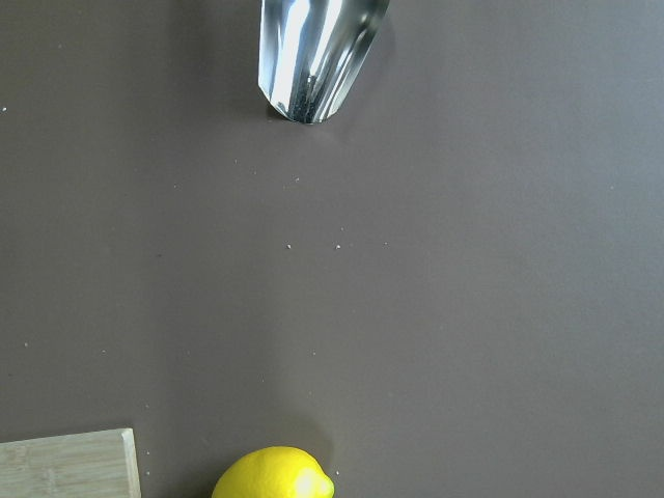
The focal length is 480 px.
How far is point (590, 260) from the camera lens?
1.246 ft

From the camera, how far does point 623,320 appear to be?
0.376 metres

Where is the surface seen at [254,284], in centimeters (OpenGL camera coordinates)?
(-6.4, -3.0, -39.0)

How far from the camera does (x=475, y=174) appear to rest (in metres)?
0.387

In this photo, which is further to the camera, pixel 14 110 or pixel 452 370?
pixel 14 110

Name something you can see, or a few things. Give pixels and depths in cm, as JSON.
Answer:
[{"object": "metal scoop", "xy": [311, 52], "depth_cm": 37.5}]

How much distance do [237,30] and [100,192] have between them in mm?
177

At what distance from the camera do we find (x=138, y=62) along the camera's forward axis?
1.325ft

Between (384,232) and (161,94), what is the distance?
219mm

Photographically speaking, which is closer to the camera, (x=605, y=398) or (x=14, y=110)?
(x=605, y=398)

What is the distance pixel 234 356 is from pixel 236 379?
18mm

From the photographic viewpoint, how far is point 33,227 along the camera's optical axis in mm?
400

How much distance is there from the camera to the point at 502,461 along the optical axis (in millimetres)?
375

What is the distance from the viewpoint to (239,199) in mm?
394

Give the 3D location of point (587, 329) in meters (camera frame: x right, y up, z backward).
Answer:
(0.200, -0.064, -0.377)

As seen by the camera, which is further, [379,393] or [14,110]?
[14,110]

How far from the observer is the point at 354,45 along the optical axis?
372mm

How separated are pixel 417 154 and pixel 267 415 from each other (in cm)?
24.3
